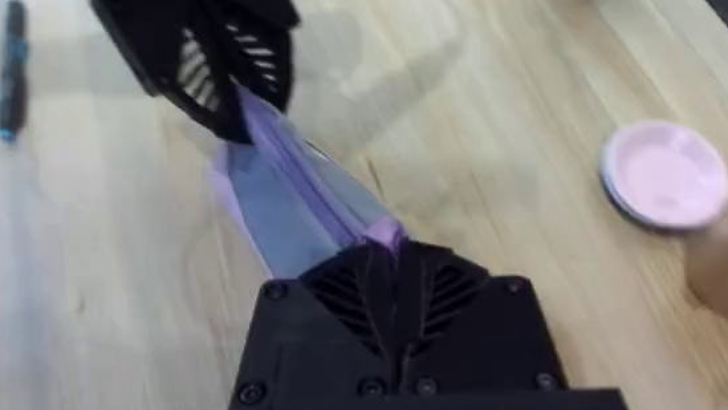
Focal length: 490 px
| camera depth of pixel (41, 189) | 36 centimeters. |
| camera depth of pixel (235, 232) | 34 centimeters. |
| camera depth of pixel (100, 129) | 38 centimeters. |
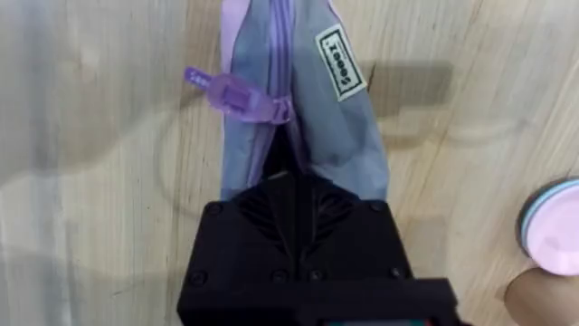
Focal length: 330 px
| camera depth of pixel (61, 310) | 31 centimeters. |
| camera depth of pixel (494, 215) | 27 centimeters. |
| camera depth of pixel (532, 130) | 25 centimeters. |
